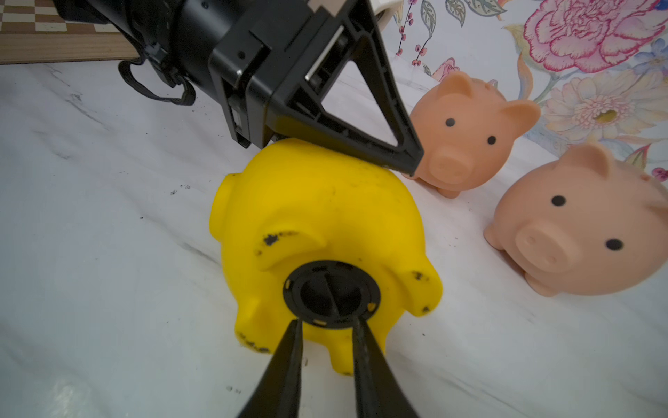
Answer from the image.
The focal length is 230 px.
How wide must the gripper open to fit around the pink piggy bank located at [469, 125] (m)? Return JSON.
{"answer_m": 0.096}
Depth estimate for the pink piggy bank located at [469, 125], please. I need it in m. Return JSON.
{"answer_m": 0.202}
